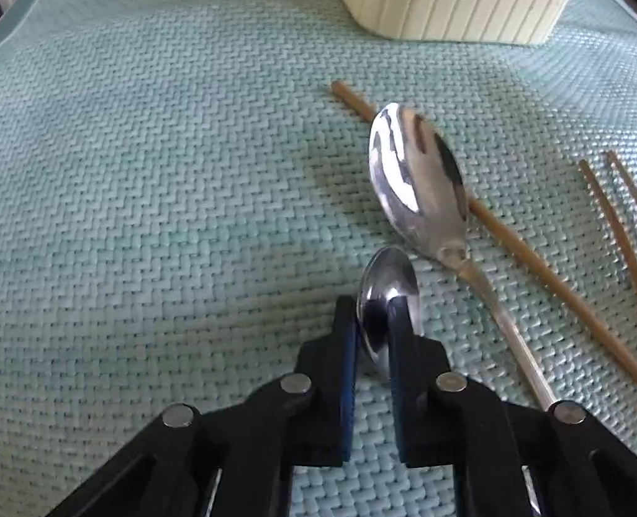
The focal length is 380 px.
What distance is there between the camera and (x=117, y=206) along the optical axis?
14.4 cm

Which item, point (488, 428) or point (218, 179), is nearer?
point (488, 428)

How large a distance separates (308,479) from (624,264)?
171 mm

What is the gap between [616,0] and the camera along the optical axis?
1.071ft

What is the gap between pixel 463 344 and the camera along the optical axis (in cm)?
13.0

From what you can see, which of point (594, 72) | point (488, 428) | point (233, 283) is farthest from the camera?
point (594, 72)

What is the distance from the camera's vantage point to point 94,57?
178mm

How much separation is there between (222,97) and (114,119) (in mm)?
57

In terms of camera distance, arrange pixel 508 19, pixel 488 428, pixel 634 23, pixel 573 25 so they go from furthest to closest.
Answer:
1. pixel 634 23
2. pixel 573 25
3. pixel 508 19
4. pixel 488 428

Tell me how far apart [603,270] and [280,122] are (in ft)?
0.554

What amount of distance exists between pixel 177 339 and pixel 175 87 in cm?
12.5

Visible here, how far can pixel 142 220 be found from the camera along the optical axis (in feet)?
0.468

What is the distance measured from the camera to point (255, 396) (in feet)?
0.261

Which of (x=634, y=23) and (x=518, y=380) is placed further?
(x=634, y=23)

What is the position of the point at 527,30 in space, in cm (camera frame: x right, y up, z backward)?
(14.2, 15.6, -20.1)

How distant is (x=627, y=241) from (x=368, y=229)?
0.435 feet

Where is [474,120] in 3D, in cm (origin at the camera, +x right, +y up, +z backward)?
(8.1, 7.2, -17.9)

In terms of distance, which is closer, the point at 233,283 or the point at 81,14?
the point at 233,283

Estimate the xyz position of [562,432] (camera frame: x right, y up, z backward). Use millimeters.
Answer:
(47, -37, -60)

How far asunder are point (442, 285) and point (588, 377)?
3.03 inches

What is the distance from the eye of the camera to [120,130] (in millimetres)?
159

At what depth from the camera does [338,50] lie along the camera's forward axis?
192mm

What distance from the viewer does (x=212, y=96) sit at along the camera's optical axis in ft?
0.561
